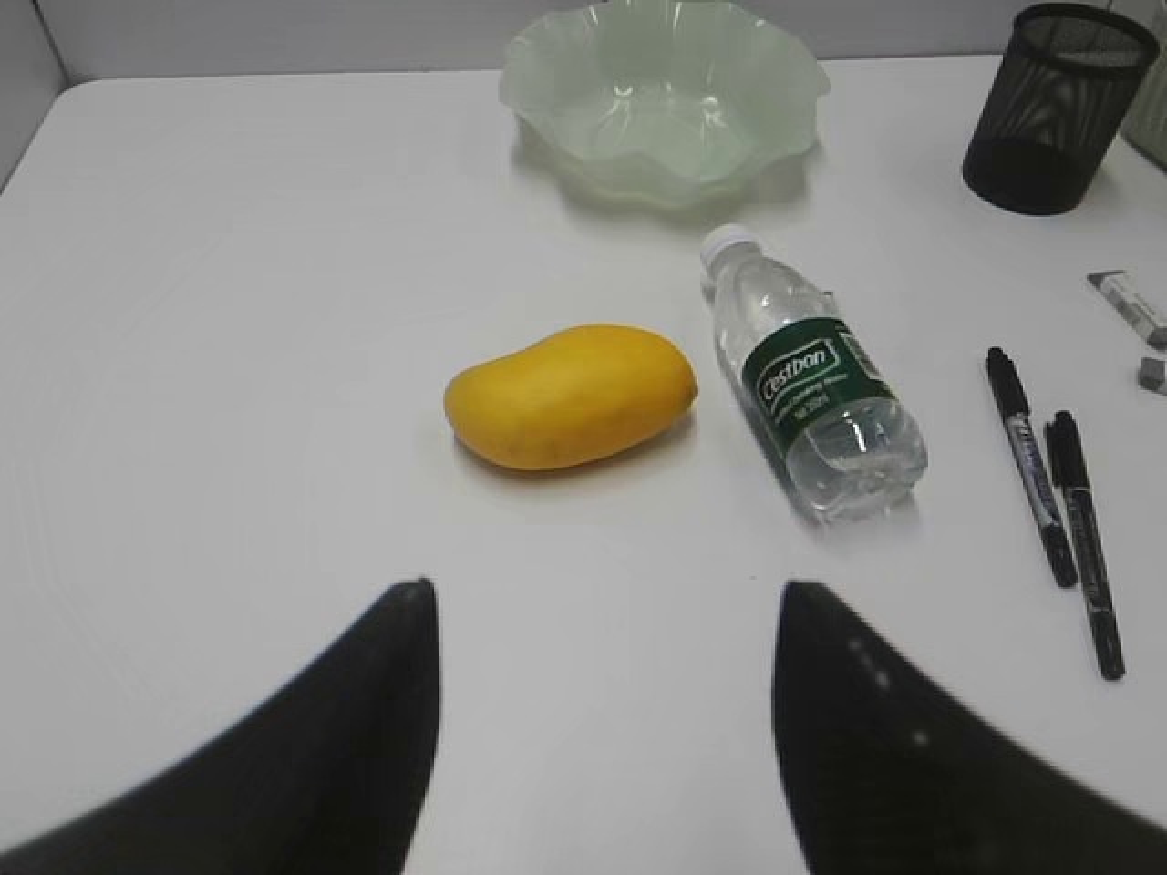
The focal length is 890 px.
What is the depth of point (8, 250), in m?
0.534
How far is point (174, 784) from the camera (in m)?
0.073
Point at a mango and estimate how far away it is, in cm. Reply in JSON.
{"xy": [571, 394], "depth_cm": 40.2}
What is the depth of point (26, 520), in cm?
41.0
